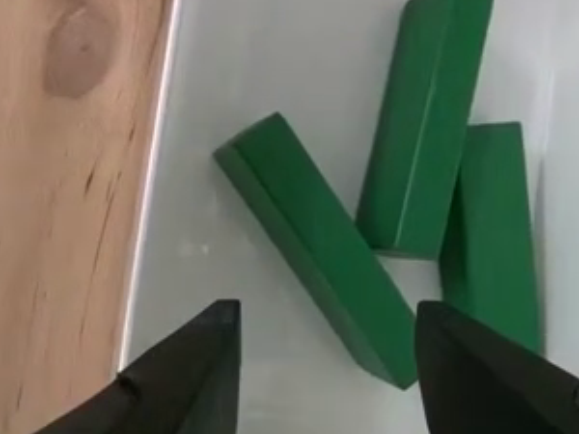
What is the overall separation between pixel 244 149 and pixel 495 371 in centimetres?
9.1

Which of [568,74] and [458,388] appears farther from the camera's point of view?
[568,74]

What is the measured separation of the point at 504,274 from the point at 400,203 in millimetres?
39

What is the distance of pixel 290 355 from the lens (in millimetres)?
176

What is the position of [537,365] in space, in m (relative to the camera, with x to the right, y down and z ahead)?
(0.032, 0.019, 0.080)

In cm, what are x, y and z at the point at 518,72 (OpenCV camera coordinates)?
(7.3, -4.6, 20.0)

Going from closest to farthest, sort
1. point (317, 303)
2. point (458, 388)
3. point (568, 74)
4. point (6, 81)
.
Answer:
point (458, 388)
point (6, 81)
point (317, 303)
point (568, 74)

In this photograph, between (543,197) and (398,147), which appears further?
(543,197)

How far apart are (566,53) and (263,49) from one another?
99mm

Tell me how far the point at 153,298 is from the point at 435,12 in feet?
0.355

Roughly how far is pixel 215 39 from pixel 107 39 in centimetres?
2.8

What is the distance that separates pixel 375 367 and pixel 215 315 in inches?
3.31

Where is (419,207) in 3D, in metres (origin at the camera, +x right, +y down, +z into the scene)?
(0.034, -0.002, 0.166)

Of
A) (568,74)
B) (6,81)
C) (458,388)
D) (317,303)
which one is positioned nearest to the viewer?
(458,388)

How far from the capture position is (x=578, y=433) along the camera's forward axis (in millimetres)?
64

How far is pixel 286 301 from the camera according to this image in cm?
17.6

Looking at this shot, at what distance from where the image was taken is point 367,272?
160mm

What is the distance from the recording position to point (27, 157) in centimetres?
15.5

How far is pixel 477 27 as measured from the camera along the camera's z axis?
6.62 inches

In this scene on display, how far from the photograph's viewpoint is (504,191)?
180 mm

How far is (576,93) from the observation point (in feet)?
0.643

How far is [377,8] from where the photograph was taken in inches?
7.27

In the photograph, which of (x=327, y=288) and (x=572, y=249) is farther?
(x=572, y=249)
